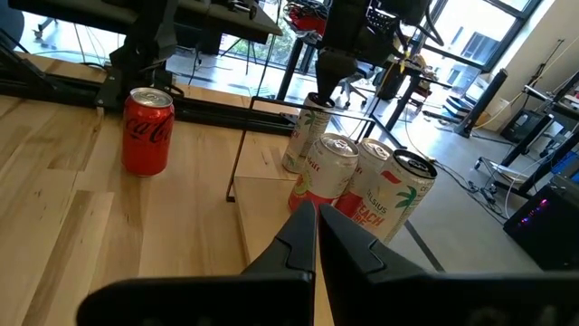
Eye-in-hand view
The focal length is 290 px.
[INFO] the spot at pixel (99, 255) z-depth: 13.1 in.
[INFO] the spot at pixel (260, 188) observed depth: 17.8 in.
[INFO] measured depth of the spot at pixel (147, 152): 16.5 in.
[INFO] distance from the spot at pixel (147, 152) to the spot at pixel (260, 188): 6.7 in.
